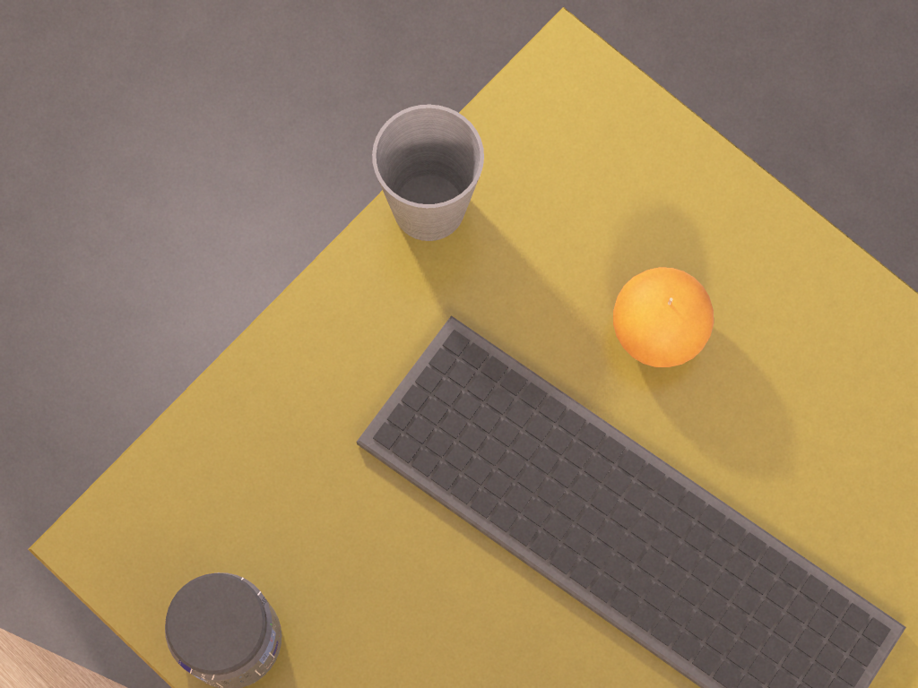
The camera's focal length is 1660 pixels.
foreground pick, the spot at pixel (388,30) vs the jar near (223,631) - The jar near (223,631)
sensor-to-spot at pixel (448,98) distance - 2.28 metres
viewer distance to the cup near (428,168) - 1.39 metres
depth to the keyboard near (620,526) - 1.30 metres
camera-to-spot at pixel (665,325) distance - 1.29 metres
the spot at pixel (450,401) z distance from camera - 1.33 metres
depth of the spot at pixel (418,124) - 1.32 metres
